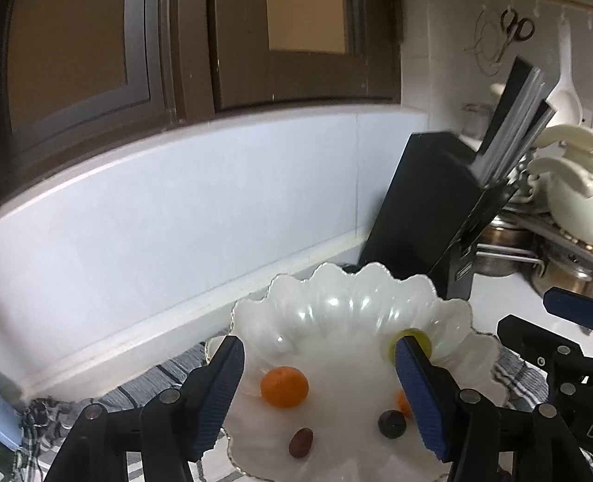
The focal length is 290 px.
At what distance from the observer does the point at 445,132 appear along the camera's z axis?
316 millimetres

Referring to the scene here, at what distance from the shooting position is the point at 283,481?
152 mm

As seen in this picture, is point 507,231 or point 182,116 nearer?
point 182,116

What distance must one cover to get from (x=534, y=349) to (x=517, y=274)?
42.2 cm

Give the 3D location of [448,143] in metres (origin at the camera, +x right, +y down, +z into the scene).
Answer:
(0.172, -0.117, 0.283)

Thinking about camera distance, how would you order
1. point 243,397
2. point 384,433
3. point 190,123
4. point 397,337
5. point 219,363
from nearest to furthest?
point 219,363 < point 384,433 < point 243,397 < point 397,337 < point 190,123

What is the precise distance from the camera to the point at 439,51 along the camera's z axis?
39.4 cm

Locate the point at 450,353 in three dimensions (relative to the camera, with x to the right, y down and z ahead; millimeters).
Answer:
(167, 120, 261)

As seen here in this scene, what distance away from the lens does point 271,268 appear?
0.391 m

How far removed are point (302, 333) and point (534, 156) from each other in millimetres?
417

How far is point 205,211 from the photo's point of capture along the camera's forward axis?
1.011 feet

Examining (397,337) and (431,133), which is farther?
(431,133)

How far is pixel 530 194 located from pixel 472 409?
0.438 metres

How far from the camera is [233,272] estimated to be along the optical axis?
36.3cm

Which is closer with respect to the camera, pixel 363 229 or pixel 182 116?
pixel 182 116

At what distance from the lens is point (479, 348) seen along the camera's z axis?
23.0cm

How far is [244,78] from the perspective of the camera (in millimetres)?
327

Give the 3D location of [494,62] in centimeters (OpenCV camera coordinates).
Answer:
(33.8, -33.3, 34.2)

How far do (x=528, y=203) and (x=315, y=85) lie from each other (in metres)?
0.384

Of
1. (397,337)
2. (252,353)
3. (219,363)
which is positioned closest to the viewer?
(219,363)

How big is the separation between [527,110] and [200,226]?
353mm

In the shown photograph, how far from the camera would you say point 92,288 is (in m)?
0.257

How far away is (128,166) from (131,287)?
135 mm
